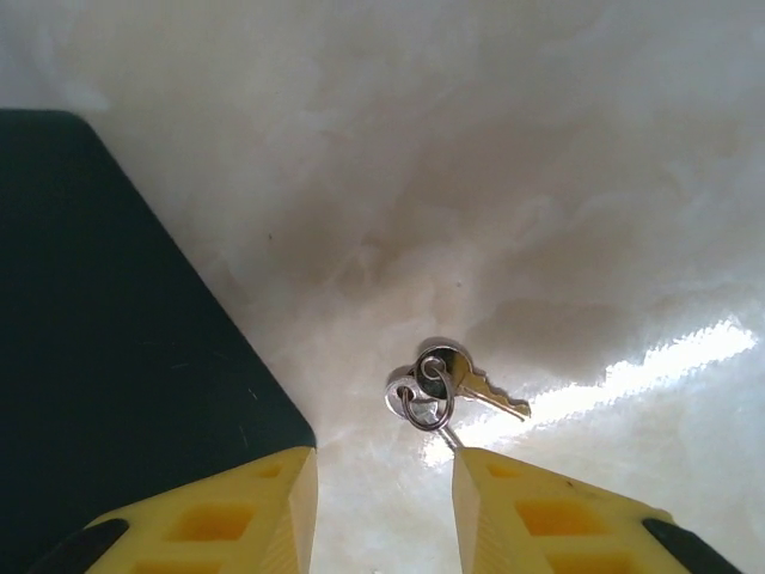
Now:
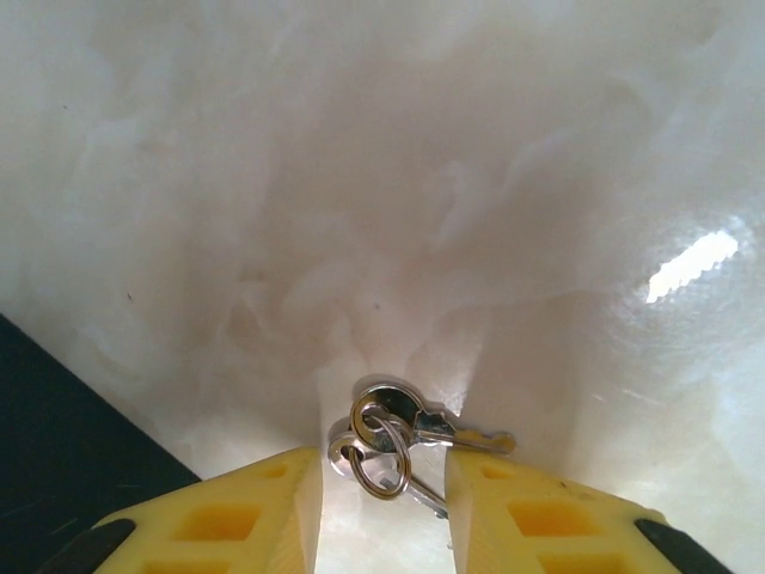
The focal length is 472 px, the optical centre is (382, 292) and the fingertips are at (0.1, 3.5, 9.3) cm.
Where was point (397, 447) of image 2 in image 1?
[447, 393]
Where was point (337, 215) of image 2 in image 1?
[451, 213]
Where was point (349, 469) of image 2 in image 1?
[400, 405]
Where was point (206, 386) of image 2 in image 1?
[304, 318]
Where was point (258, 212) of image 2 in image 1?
[394, 198]
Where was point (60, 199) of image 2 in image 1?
[246, 154]
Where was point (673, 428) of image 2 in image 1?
[650, 422]
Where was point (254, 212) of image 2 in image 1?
[390, 197]
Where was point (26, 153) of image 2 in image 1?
[234, 117]
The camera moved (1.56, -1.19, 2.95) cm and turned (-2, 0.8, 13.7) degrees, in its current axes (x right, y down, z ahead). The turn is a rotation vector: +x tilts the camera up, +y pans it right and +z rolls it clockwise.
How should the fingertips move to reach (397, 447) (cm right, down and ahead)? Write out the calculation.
Match in image 1: (447, 393)
Lens distortion: small
Without the rotation = (447, 393) rotated by (2, -0.8, -13.7) degrees = (460, 359)
Disparity in y = 359 − 447 = -88 px
Pixels from centre = 359 − 292 = 67 px
Depth = (focal length × move down − pixels from centre × move ahead) ÷ disparity = (472 × (-1.19) − 67 × 2.95) ÷ (-88) = (-561.68 − 197.65) ÷ (-88) = -759.33 ÷ (-88) = 8.6 cm
Right of the camera = (x − centre x) × depth ÷ focal length = (397 − 382) × 8.6 ÷ 472 = 0.3 cm
Down from the camera = (y − centre y) × depth ÷ focal length = (447 − 292) × 8.6 ÷ 472 = 2.8 cm
Offset = (right, down, depth) − fingertips = (0.3, 2.8, 8.6) − (0.1, 3.5, 9.3) = (0.2, -0.7, -0.7) cm
Is that point where the fingertips would close? yes
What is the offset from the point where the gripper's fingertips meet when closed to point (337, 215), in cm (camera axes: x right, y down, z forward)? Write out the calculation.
Match in image 1: (451, 213)
Lens distortion: small
Without the rotation = (451, 213) rotated by (2, -0.8, -13.7) degrees = (422, 183)
Disparity in x = 422 − 337 = 85 px
Pixels from centre = 422 − 382 = 40 px
Depth = (focal length × move right − pixels from centre × move ahead) ÷ disparity = (472 × 1.56 − 40 × 2.95) ÷ 85 = (736.32 − 118) ÷ 85 = 618.32 ÷ 85 = 7.3 cm
Right of the camera = (x − centre x) × depth ÷ focal length = (337 − 382) × 7.3 ÷ 472 = -0.7 cm
Down from the camera = (y − centre y) × depth ÷ focal length = (215 − 292) × 7.3 ÷ 472 = -1.2 cm
Offset = (right, down, depth) − fingertips = (-0.7, -1.2, 7.3) − (0.1, 3.5, 9.3) = (-0.8, -4.7, -2.0) cm
Is that point where the fingertips would close? no
